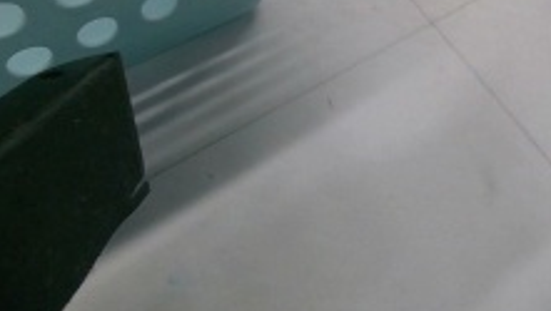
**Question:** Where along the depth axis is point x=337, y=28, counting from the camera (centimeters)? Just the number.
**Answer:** 15.6

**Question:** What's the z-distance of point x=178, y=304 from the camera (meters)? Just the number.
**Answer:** 0.128

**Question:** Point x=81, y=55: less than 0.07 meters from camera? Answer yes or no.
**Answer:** No.

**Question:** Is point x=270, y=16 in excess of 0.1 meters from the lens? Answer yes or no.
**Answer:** Yes.

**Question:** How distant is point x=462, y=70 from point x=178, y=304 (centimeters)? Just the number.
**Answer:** 9.8

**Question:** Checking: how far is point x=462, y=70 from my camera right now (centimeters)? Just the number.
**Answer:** 15.1

